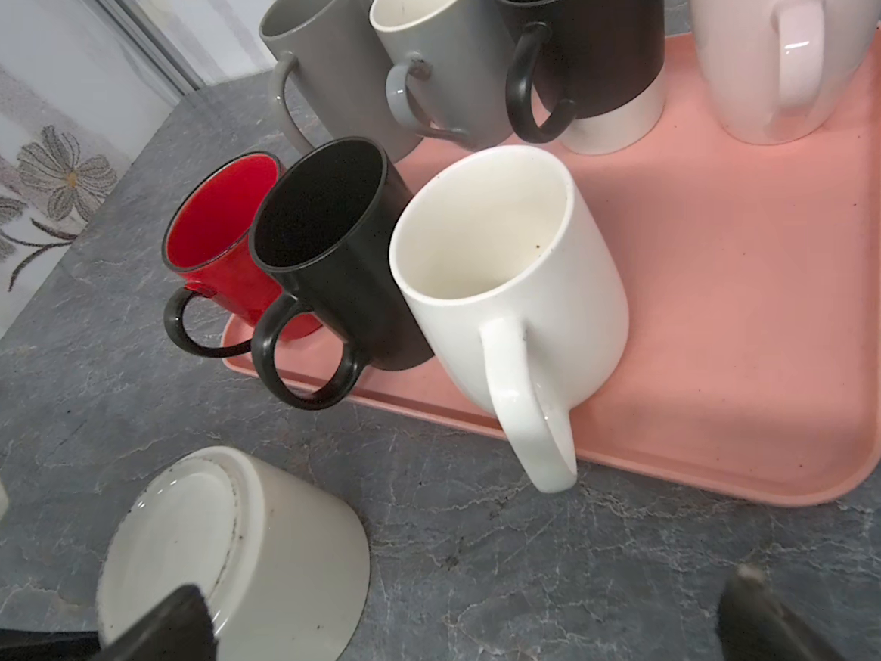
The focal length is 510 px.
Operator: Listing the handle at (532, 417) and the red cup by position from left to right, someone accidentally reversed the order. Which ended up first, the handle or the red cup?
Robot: The handle.
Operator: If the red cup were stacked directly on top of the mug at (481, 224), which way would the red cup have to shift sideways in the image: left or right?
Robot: Right.
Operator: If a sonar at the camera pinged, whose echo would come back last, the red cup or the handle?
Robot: The red cup.
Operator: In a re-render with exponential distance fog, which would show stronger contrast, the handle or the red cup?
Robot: The handle.
